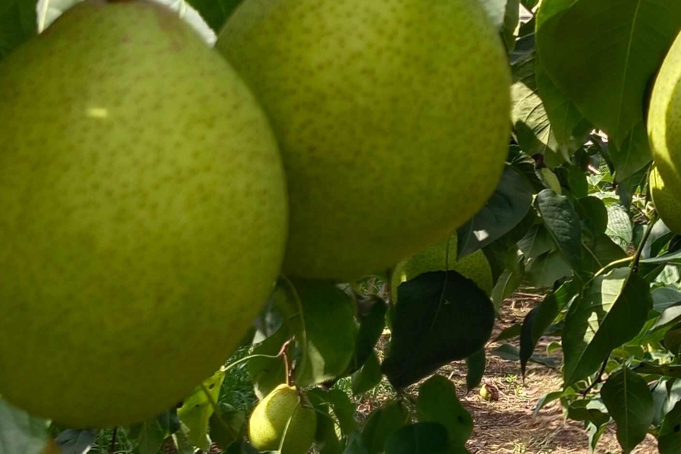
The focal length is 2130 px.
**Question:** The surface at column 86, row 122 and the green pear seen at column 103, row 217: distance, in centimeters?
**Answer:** 2.2

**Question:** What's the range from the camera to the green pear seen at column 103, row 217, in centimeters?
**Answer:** 43.1

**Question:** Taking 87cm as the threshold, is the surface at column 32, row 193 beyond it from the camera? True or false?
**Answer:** false

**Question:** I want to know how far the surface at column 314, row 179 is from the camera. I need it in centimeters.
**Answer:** 47.6

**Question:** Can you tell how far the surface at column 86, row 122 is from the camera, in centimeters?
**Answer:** 44.0

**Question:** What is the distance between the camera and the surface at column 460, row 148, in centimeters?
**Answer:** 48.8

